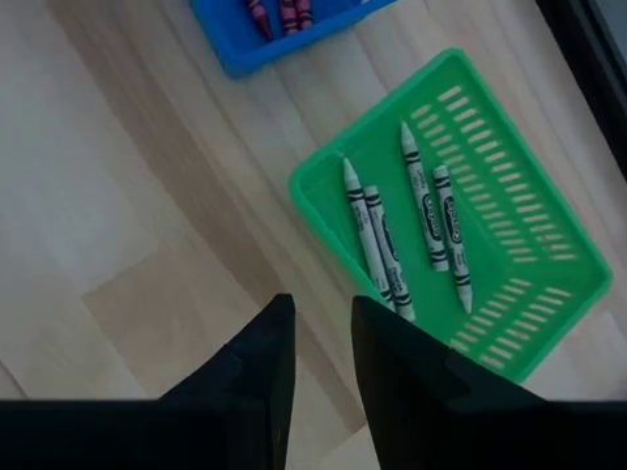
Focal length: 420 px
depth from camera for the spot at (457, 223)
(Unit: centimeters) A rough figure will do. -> approximately 26 cm
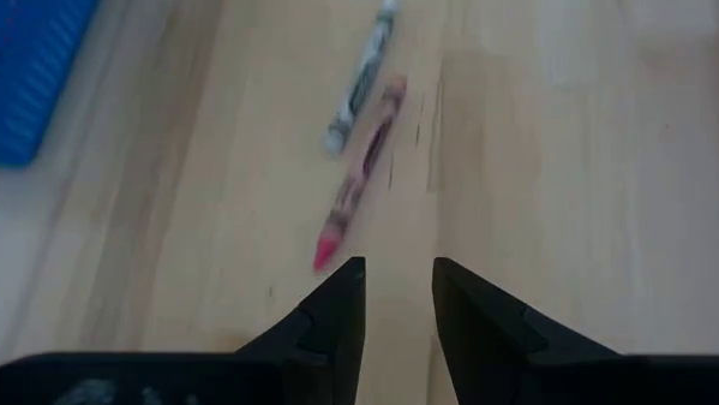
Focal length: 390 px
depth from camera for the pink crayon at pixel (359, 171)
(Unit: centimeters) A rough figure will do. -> approximately 17 cm
